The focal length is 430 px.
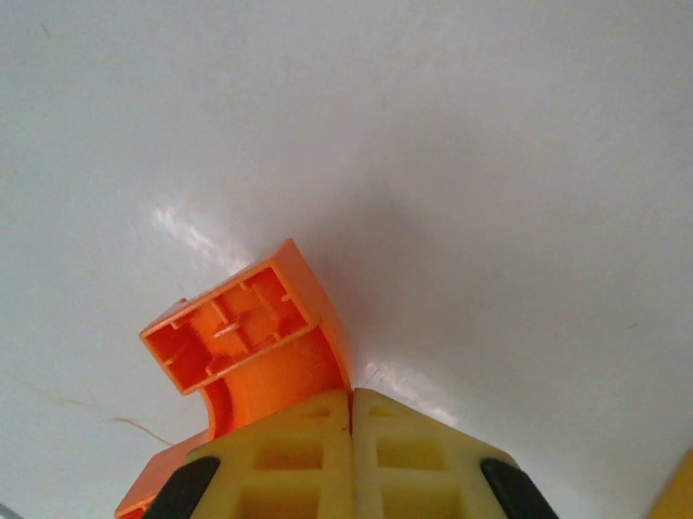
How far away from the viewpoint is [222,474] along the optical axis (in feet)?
0.20

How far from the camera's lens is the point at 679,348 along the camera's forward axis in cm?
10.6

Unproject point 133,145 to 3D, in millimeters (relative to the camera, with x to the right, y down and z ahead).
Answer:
(-59, -32, 117)

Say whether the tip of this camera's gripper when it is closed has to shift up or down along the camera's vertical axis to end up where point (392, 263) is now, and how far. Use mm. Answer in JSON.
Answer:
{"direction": "up", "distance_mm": 33}

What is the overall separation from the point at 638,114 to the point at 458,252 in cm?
5.1

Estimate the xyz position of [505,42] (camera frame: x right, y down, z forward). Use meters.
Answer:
(0.037, -0.050, 0.097)

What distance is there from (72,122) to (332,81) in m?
0.08

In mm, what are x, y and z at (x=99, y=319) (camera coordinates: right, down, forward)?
(-77, 19, 132)

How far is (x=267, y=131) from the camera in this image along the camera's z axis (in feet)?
0.36

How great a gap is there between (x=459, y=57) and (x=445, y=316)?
64 millimetres

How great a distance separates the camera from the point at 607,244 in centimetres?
10.3

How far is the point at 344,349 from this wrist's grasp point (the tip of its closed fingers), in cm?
1.4

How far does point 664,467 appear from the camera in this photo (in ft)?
0.37

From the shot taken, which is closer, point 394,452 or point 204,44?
point 394,452

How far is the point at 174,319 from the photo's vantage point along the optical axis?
84 millimetres

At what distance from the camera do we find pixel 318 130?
108 millimetres

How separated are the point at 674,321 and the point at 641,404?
24 mm

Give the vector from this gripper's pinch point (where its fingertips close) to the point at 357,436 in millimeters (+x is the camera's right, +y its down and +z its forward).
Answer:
(1, -4, -23)

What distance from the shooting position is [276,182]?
0.371 ft

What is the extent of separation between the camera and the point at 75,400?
0.464 ft

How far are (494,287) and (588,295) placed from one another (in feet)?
0.08

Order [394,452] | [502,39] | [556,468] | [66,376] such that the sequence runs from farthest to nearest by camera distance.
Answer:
1. [66,376]
2. [556,468]
3. [502,39]
4. [394,452]

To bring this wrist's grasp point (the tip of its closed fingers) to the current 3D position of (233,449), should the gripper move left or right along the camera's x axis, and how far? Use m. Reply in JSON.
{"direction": "left", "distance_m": 0.019}

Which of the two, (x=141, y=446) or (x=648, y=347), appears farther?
(x=141, y=446)

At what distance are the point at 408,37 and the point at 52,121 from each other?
0.10m

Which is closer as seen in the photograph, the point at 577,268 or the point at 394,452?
the point at 394,452

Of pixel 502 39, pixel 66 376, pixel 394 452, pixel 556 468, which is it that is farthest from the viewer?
pixel 66 376
